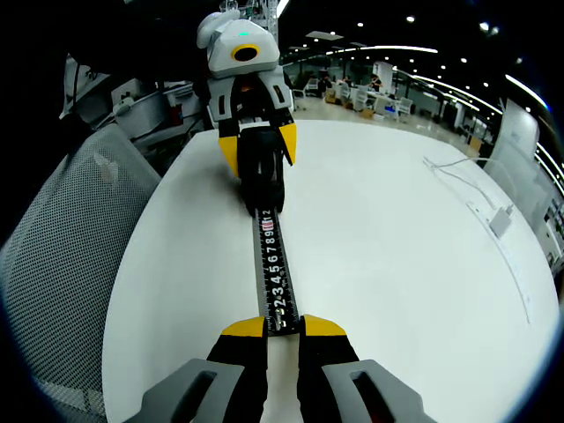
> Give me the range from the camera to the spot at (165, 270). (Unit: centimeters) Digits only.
15.5
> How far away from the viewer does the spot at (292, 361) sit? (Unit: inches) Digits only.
4.1
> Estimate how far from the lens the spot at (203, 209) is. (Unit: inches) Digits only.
8.5
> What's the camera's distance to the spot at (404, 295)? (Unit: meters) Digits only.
0.135
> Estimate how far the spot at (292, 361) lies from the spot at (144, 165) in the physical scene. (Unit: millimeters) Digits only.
377
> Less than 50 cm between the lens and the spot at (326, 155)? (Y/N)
Y
